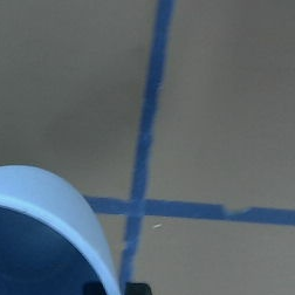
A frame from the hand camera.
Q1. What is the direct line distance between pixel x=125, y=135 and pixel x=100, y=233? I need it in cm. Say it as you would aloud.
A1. twelve centimetres

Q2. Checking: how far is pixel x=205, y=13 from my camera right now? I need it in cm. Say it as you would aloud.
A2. thirty-two centimetres

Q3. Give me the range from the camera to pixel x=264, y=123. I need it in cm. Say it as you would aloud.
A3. thirty-four centimetres

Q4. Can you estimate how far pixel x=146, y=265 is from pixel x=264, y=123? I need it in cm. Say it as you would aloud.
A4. eleven centimetres

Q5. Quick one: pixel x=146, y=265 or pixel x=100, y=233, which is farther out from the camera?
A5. pixel x=146, y=265

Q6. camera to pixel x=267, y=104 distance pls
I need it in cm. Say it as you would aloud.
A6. thirty-four centimetres

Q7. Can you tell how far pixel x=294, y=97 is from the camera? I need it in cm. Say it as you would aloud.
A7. thirty-four centimetres

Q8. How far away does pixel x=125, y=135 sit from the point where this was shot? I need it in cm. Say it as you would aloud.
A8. thirty-two centimetres

